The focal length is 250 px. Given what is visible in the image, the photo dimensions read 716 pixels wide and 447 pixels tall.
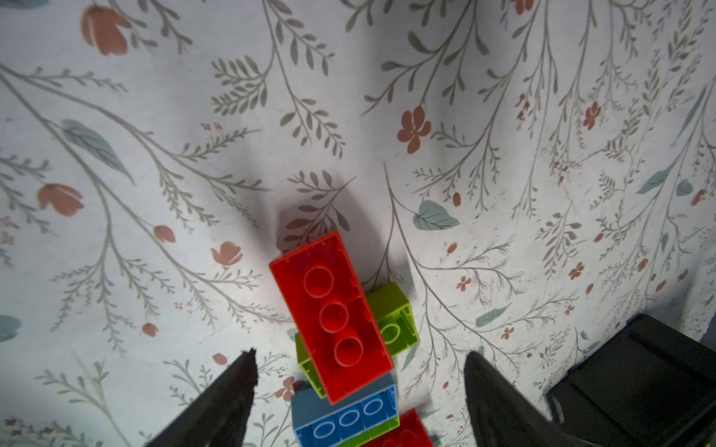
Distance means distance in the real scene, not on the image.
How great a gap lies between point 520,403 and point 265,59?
133mm

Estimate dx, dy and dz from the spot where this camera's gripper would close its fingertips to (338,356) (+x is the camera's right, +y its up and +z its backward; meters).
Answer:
(-0.009, -0.005, -0.015)

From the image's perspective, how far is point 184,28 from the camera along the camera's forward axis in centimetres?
8.4

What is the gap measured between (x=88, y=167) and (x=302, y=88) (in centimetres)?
8.1

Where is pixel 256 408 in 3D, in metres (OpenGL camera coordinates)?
(-0.063, -0.109, -0.157)

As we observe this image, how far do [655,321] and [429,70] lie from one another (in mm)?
398

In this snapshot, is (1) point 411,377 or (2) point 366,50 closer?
(2) point 366,50

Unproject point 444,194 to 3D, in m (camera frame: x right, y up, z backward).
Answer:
(0.049, 0.015, -0.143)

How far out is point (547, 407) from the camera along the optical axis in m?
0.31

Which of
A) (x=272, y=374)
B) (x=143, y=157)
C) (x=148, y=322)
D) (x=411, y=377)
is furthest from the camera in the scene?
(x=411, y=377)

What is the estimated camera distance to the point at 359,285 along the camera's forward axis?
0.11m

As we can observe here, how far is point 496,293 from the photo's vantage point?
193mm

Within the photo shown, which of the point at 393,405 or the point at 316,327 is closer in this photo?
the point at 316,327

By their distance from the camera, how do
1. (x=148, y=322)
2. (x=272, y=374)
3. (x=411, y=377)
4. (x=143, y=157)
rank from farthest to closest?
(x=411, y=377) > (x=272, y=374) > (x=148, y=322) > (x=143, y=157)

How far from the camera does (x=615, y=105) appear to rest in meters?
0.16

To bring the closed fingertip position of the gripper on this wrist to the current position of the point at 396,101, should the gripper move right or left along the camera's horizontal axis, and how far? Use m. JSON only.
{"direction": "right", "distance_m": 0.018}

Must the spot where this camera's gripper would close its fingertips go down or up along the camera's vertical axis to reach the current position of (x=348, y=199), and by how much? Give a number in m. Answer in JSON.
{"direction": "up", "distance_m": 0.061}

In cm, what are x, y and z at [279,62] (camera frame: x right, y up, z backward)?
(-3.0, 5.7, -9.5)

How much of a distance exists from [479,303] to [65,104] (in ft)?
0.77

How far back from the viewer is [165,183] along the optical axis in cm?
9.8

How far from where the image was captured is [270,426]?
0.547 ft

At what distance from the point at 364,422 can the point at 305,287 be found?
113 millimetres

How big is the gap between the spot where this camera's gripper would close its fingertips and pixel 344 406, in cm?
7.2

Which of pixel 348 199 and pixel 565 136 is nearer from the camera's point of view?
pixel 348 199

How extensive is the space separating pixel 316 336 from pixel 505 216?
0.14 metres

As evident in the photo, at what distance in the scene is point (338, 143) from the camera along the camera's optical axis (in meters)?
0.11

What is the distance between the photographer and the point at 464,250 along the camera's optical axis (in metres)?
0.17
